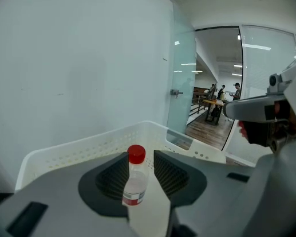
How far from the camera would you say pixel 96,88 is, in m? 0.536 m
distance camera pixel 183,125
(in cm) 174.5 cm
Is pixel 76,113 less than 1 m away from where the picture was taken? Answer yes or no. yes
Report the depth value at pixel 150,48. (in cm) 72.7 cm
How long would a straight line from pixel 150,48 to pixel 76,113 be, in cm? 91.1 cm
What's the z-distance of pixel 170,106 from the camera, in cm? 115.1 cm
